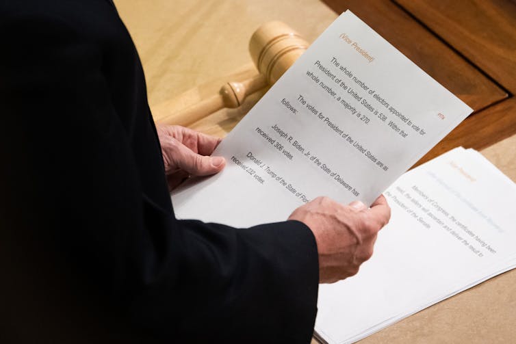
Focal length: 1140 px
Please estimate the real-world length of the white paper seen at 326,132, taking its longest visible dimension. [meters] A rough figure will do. 0.3 metres
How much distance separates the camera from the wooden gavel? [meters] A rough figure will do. 1.4 metres
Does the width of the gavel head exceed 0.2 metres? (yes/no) no
